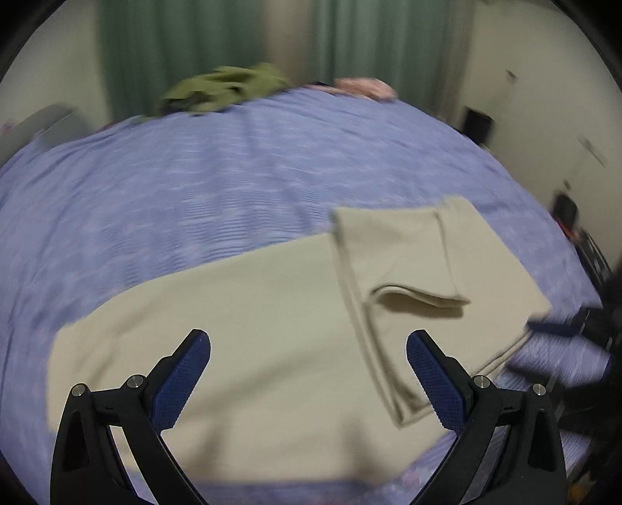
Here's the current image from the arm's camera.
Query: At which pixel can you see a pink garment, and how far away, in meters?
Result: x=366, y=87, 0.944 m
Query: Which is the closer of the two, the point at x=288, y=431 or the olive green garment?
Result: The point at x=288, y=431 is closer to the camera.
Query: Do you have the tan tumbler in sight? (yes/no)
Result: No.
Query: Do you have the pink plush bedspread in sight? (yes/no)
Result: No.
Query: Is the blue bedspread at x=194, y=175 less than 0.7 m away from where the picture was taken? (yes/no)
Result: Yes.
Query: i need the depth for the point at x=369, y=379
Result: Maybe 0.190 m.
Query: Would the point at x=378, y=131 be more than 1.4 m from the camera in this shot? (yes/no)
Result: No.
